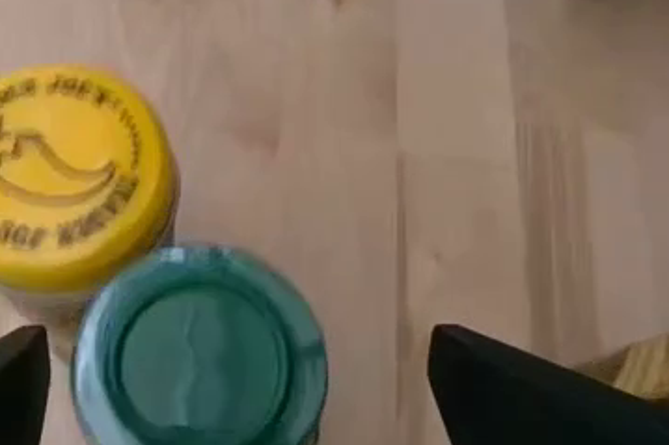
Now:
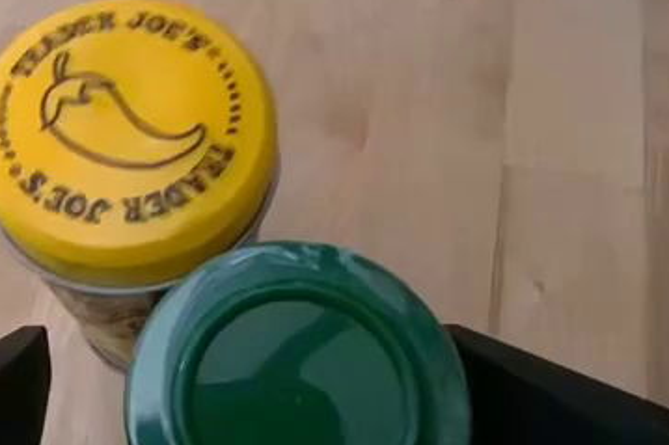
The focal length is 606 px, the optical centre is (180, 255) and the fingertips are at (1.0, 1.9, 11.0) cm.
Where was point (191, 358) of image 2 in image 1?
[118, 342]
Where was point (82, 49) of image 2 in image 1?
[13, 111]
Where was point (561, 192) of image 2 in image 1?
[448, 174]
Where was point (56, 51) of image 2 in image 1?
out of view
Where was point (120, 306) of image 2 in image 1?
[66, 309]
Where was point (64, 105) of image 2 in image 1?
[3, 157]
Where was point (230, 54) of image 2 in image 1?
[129, 103]
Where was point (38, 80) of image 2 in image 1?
out of view
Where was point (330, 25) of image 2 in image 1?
[238, 46]
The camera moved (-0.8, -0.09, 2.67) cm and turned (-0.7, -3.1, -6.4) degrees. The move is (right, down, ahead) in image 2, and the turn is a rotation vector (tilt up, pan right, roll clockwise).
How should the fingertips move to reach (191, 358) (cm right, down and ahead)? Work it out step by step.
Match in image 1: (118, 342)
Lens distortion: small
Without the rotation = (118, 342) rotated by (0.7, 3.1, 6.4) degrees = (142, 329)
Disparity in x = 142 − 191 = -49 px
Pixels from centre = 142 − 180 = -38 px
Depth = (focal length × move right − pixels from centre × move ahead) ÷ disparity = (606 × (-0.8) − (-38) × 2.67) ÷ (-49) = (-484.8 − (-101.46)) ÷ (-49) = -383.34 ÷ (-49) = 7.8 cm
Right of the camera = (x − centre x) × depth ÷ focal length = (191 − 180) × 7.8 ÷ 606 = 0.1 cm
Down from the camera = (y − centre y) × depth ÷ focal length = (358 − 255) × 7.8 ÷ 606 = 1.3 cm
From the fingertips = (right, down, depth) − fingertips = (0.1, 1.3, 7.8) − (1.0, 1.9, 11.0) = (-0.9, -0.6, -3.2) cm
Is that point where the fingertips would close? maybe
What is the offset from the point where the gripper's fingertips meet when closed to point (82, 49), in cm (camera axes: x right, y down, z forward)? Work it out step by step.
Match in image 1: (13, 111)
Lens distortion: small
Without the rotation = (13, 111) rotated by (0.7, 3.1, 6.4) degrees = (64, 89)
Disparity in y = 89 − 49 = 40 px
Pixels from centre = 89 − 255 = -166 px
Depth = (focal length × move down − pixels from centre × move ahead) ÷ disparity = (606 × (-0.09) − (-166) × 2.67) ÷ 40 = (-54.54 − (-443.22)) ÷ 40 = 388.68 ÷ 40 = 9.7 cm
Right of the camera = (x − centre x) × depth ÷ focal length = (82 − 180) × 9.7 ÷ 606 = -1.6 cm
Down from the camera = (y − centre y) × depth ÷ focal length = (49 − 255) × 9.7 ÷ 606 = -3.3 cm
From the fingertips = (right, down, depth) − fingertips = (-1.6, -3.3, 9.7) − (1.0, 1.9, 11.0) = (-2.6, -5.2, -1.3) cm
Is that point where the fingertips would close? no
